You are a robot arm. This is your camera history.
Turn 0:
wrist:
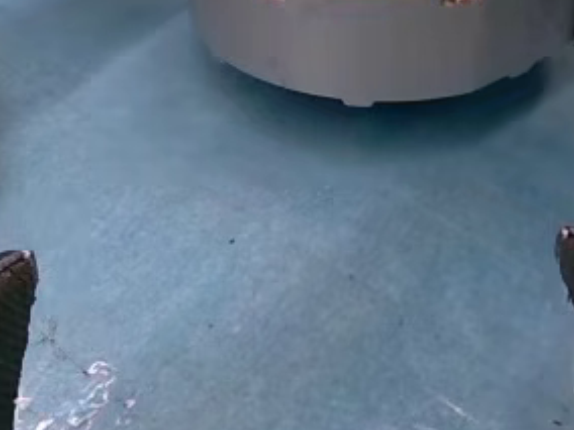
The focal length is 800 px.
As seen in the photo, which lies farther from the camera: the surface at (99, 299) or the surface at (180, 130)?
The surface at (180, 130) lies farther out.

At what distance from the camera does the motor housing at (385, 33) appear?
About 156 mm from the camera.

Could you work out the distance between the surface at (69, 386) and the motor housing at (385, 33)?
Roughly 90 mm.

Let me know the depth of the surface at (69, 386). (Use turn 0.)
The surface at (69, 386) sits about 146 mm away.

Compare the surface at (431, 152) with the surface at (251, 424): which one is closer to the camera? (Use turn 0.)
The surface at (251, 424) is the nearer one.

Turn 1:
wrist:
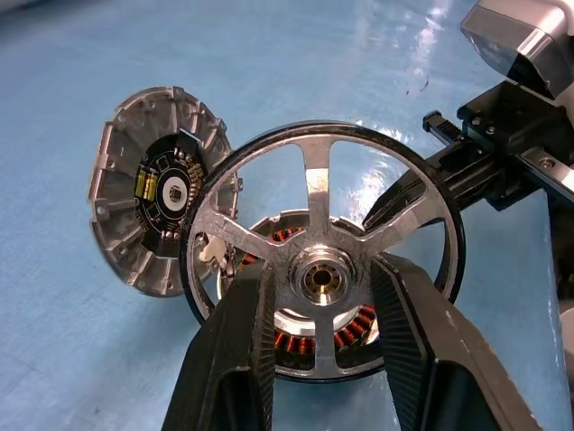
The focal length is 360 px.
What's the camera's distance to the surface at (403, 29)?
Roughly 490 mm from the viewpoint.

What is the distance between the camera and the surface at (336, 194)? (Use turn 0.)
Somewhere near 172 mm.

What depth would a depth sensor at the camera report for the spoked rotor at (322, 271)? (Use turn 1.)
Estimated at 99 mm.

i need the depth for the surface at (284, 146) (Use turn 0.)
Close to 181 mm.

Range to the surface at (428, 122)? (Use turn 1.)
I'd say 220 mm.

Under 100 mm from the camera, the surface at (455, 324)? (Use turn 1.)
yes

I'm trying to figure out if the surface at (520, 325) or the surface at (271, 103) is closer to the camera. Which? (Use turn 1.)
The surface at (520, 325) is in front.

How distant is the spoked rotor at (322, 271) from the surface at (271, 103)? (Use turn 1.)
280 mm

